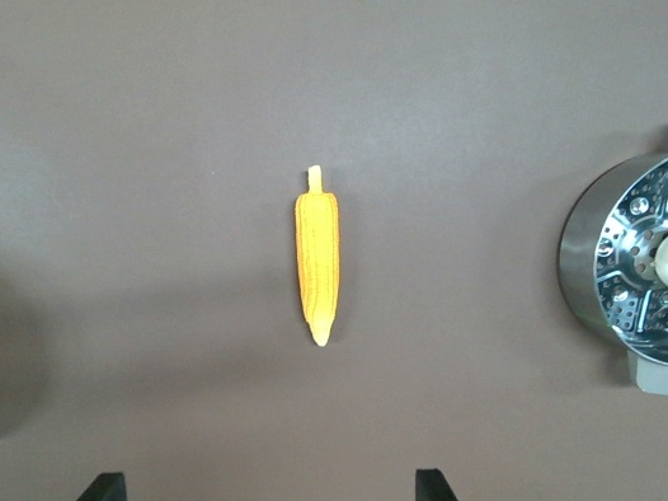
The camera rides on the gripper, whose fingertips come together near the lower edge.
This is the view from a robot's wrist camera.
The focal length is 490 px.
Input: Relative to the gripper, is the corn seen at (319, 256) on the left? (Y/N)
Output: N.
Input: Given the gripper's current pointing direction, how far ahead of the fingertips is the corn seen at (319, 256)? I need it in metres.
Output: 0.390 m.
